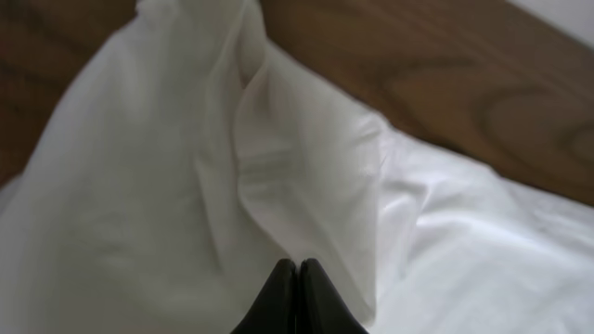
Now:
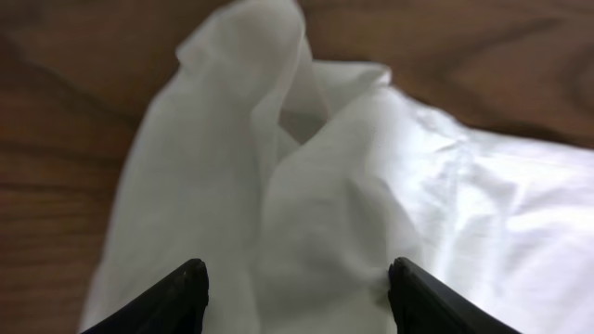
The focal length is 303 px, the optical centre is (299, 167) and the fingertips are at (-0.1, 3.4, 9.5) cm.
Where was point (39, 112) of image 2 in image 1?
out of view
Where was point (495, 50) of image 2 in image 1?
[426, 72]
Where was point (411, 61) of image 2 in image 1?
[357, 63]
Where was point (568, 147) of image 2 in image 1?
[470, 161]
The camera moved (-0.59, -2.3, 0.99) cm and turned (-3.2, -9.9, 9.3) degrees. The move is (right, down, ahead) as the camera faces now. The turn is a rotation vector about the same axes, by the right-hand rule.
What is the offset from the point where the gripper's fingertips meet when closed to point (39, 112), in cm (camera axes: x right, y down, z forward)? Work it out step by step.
Match in image 1: out of view, so can't triangulate
Depth by eye: about 11.5 cm
Right of the camera = (x - centre x) * depth / focal length = (39 - 299) * 11.5 / 303 = -9.9 cm
Down from the camera = (y - centre y) * depth / focal length = (112 - 167) * 11.5 / 303 = -2.1 cm
Offset = (right, down, depth) - fingertips = (-9.9, -2.1, 11.5) - (-0.1, 3.4, 9.5) = (-9.8, -5.5, 2.0) cm
If I closed now, would that point be between the fingertips? no
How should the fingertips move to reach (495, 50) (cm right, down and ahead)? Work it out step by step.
Match in image 1: (426, 72)
Lens distortion: small
Corrected for the turn = (426, 72) rotated by (3.2, 9.9, -9.3) degrees = (475, 17)
Disparity in y = 17 - 50 = -33 px
Pixels from centre = 17 - 167 = -150 px
Depth = (focal length * move down - pixels from centre * move ahead) / disparity = (303 * (-2.3) - (-150) * 0.99) / (-33) = (-696.9 - (-148.5)) / (-33) = -548.4 / (-33) = 16.6 cm
Right of the camera: about 10.9 cm
Down from the camera: about -6.5 cm
Offset = (right, down, depth) - fingertips = (10.9, -6.5, 16.6) - (-0.1, 3.4, 9.5) = (11.0, -9.9, 7.1) cm
If I closed now, would that point be between the fingertips? no
